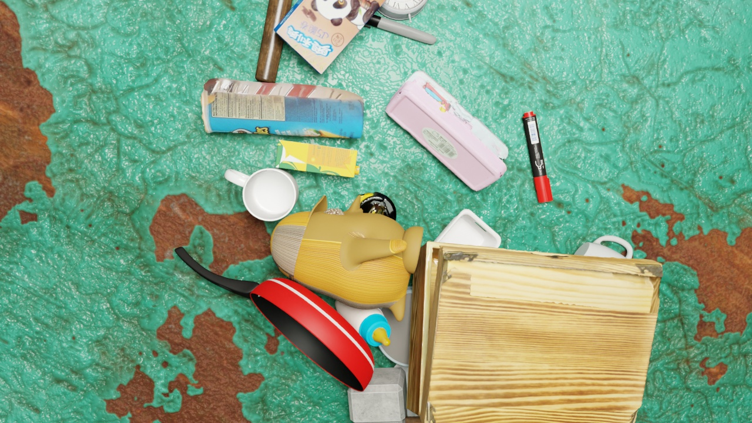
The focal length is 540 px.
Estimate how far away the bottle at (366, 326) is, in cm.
79.5
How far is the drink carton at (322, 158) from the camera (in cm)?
81.1
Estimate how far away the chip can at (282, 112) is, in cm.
79.4
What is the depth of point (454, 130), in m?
0.787
